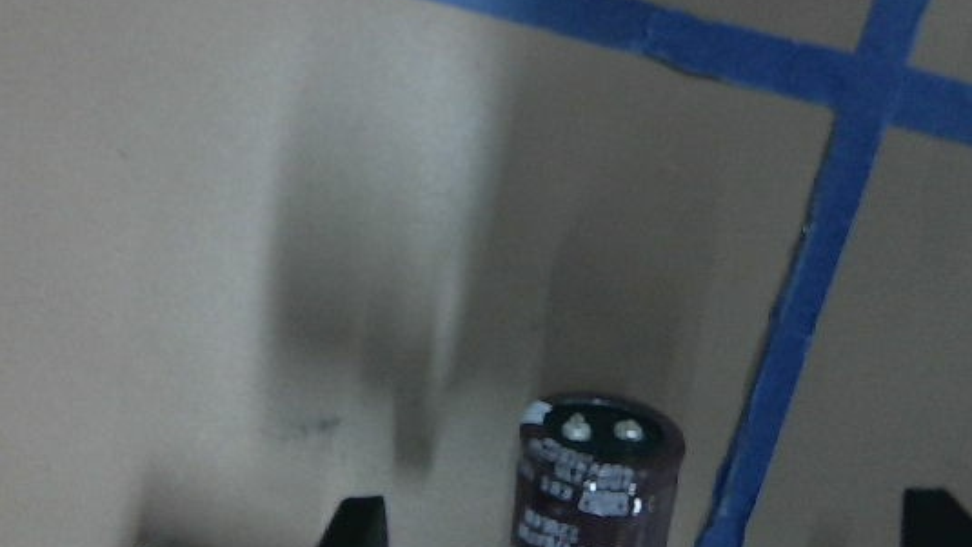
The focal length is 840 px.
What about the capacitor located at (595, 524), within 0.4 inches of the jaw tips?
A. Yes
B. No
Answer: B. No
